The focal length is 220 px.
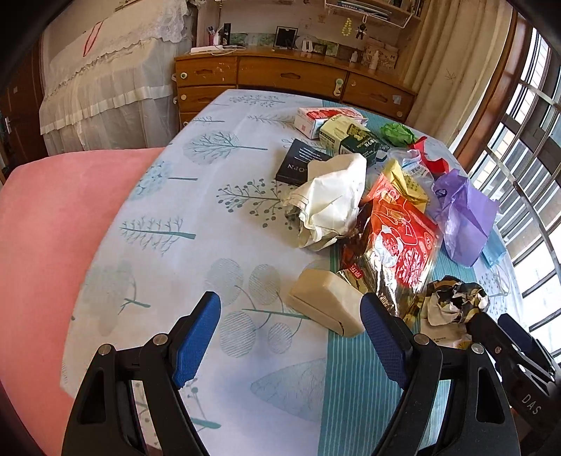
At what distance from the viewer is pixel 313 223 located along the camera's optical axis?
7.01 inches

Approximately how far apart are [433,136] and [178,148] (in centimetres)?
86.9

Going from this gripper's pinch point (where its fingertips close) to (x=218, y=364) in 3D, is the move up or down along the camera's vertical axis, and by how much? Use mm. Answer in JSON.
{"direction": "down", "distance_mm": 59}

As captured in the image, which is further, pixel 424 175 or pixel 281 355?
pixel 424 175

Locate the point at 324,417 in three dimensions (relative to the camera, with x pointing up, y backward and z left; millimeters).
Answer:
(-136, -124, -27)

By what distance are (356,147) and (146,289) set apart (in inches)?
12.40

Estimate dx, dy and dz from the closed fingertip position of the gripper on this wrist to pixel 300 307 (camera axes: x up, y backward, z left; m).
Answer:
(-0.017, -0.033, -0.009)

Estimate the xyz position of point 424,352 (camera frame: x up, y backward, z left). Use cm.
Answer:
(-4.3, -6.3, -5.1)

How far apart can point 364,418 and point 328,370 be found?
57 mm

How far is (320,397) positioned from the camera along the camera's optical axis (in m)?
0.134

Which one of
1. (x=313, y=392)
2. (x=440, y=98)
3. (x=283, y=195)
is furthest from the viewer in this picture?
(x=440, y=98)

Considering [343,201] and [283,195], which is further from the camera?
[283,195]

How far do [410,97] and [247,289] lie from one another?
1.106 meters

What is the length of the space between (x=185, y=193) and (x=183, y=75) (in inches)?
39.90

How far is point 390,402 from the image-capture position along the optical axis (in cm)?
13.2

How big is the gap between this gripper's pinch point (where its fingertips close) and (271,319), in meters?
0.048

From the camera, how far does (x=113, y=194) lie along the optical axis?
0.374 m

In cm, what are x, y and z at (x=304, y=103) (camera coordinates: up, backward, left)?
(32.9, -44.1, -3.5)

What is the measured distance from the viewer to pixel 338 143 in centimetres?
29.9

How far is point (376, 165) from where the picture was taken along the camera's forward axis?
0.321 metres

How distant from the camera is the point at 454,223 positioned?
0.211 m

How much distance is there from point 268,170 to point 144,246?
0.177 m

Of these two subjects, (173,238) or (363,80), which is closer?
(173,238)

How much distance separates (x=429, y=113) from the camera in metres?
0.645

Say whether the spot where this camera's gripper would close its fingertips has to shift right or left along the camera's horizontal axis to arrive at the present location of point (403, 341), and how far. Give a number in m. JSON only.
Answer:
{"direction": "right", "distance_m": 0.045}

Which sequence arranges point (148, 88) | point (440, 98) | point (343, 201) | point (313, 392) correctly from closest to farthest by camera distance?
point (313, 392)
point (343, 201)
point (440, 98)
point (148, 88)

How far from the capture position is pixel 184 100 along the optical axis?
0.867 m
